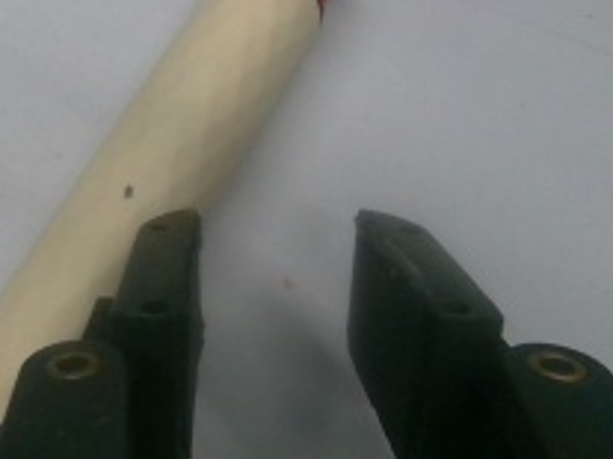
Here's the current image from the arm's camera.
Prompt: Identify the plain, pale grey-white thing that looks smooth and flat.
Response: the supporting surface

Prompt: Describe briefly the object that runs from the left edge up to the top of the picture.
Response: a cream-coloured cylindrical rod

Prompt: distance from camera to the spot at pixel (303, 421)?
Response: ~114 millimeters

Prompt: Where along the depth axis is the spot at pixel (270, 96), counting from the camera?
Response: ~129 millimeters

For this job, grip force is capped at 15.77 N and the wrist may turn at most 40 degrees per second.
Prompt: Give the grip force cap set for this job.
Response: 15.77 N

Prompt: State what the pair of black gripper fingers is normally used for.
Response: They are used for grasping and holding objects.

